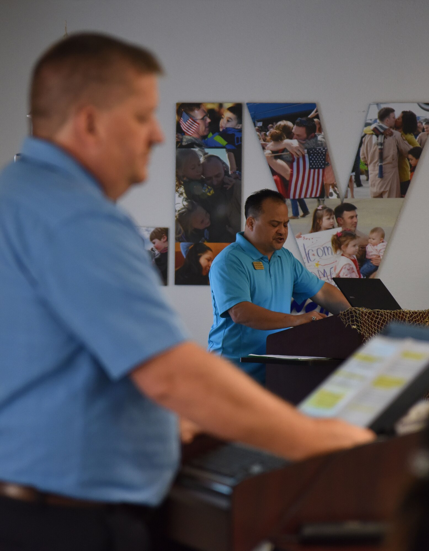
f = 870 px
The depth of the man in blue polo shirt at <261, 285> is 403 centimetres.
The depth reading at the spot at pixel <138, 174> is 203 centimetres.
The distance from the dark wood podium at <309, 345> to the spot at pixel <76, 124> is 178 centimetres.
